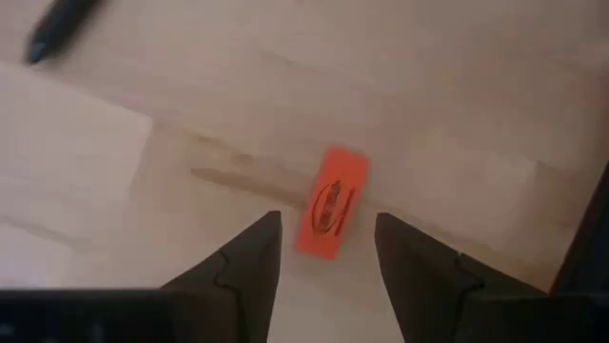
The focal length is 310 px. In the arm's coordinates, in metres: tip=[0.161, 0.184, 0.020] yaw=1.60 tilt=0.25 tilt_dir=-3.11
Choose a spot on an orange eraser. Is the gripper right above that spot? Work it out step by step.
Orange eraser: at (331, 201)
Spot straight below the gripper: (325, 201)
Gap right in the picture ≈ 0.003 m
Gap up in the picture ≈ 0.000 m
Picture right, in the arm's axes = (cos(yaw), sin(yaw)) = (cos(1.60), sin(1.60)) = (-0.029, 1.000)
Picture up, in the arm's axes = (-sin(yaw), cos(yaw)) = (-1.000, -0.029)
Move = gap right · picture right + gap up · picture up = 0.003 · (-0.029, 1.000) + 0.000 · (-1.000, -0.029) = (0.000, 0.003) m
Target = tip + move = (0.161, 0.184) + (0.000, 0.003) = (0.161, 0.187) m
Distance to move = √(0.000² + 0.003²) = 0.003 m
Lined up (within 0.02 m)? 0.003 < 0.02, so yes
